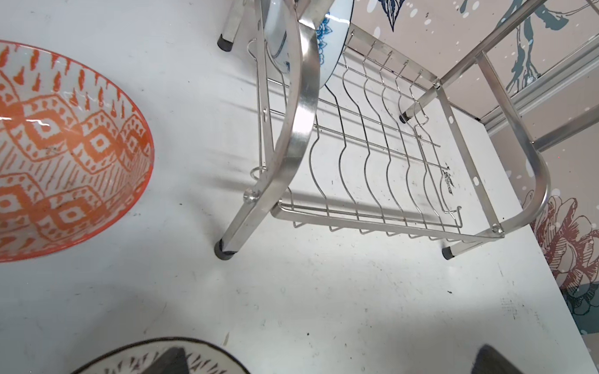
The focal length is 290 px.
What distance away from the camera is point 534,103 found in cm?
69.5

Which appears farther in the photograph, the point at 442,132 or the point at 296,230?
the point at 442,132

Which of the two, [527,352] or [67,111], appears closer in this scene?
[67,111]

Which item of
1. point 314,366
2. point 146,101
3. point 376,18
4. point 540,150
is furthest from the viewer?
point 376,18

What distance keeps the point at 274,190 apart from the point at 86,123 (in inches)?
5.44

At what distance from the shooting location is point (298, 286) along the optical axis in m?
0.262

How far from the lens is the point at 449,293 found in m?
0.361

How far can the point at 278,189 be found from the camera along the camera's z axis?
16.9 centimetres

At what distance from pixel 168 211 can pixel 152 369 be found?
16.5cm

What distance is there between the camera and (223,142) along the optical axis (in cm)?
29.1

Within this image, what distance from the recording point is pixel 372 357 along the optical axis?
0.265 m

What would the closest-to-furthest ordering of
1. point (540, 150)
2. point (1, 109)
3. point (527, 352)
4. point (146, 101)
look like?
point (1, 109), point (146, 101), point (540, 150), point (527, 352)

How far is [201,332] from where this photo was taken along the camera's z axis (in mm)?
209

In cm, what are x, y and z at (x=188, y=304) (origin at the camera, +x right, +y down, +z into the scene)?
(-7.7, 7.7, 21.3)

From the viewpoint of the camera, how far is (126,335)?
18.9 centimetres

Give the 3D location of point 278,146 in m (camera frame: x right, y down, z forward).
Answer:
(-0.010, -0.020, 0.157)

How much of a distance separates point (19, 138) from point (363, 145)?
33.5cm

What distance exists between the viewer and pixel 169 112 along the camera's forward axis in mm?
276

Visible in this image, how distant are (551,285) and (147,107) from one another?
2.372 ft

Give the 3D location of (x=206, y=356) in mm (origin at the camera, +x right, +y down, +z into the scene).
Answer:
(-47, 82, 157)

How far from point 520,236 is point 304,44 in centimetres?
61.9

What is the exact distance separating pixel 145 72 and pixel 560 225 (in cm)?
82.4

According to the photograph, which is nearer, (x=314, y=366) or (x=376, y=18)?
(x=314, y=366)
